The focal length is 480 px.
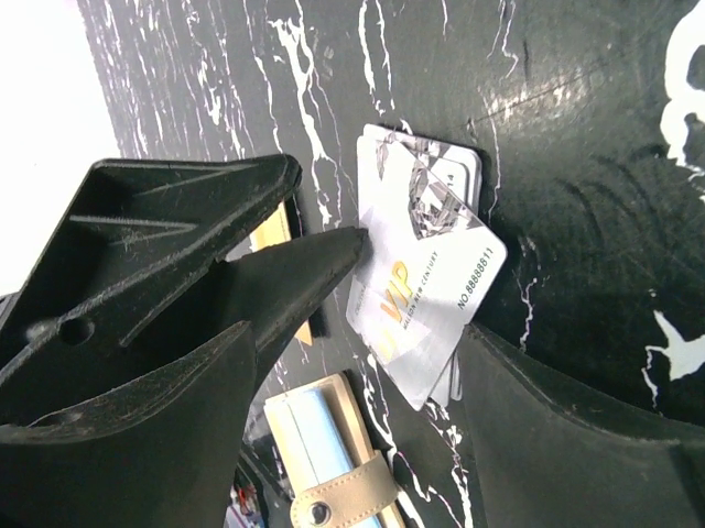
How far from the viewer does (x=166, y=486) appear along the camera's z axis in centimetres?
8.2

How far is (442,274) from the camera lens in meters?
0.147

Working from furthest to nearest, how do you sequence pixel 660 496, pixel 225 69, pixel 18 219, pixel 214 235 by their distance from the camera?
1. pixel 18 219
2. pixel 225 69
3. pixel 214 235
4. pixel 660 496

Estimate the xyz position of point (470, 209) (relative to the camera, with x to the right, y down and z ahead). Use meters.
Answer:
(0.033, -0.015, 0.132)

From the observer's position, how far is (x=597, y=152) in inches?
3.93

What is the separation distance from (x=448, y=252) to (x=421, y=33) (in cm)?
6.3

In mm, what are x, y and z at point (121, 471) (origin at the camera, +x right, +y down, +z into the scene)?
(-32, 29, 67)

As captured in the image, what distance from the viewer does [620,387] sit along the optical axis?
0.358 ft

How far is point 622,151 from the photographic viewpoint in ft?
0.312

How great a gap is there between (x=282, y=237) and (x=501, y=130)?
6.00 inches

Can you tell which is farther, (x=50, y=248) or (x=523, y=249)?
(x=50, y=248)

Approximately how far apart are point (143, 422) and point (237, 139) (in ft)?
0.794

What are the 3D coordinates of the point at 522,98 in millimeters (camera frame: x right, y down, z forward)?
(40, -39, 112)

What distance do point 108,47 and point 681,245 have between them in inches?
27.61

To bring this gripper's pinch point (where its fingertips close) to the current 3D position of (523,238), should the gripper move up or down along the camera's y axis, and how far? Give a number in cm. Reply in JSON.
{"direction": "up", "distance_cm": 2.7}

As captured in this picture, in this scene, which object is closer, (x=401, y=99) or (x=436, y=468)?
(x=401, y=99)

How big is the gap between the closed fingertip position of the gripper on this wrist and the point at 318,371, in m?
0.132

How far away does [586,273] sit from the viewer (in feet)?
0.359

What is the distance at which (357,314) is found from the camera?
204mm

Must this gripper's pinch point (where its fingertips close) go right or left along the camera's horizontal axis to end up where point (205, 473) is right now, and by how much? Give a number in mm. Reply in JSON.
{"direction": "left", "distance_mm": 32}

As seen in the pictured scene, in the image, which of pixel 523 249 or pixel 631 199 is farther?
pixel 523 249

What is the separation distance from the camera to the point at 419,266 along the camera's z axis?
0.156m

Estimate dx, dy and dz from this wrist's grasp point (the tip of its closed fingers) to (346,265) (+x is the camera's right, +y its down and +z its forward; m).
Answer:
(-0.003, -0.020, 0.025)

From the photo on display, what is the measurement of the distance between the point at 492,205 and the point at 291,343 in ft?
0.656

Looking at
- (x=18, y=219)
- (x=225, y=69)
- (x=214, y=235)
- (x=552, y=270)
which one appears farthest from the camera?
(x=18, y=219)

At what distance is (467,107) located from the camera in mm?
128

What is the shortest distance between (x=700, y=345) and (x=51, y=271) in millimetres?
178
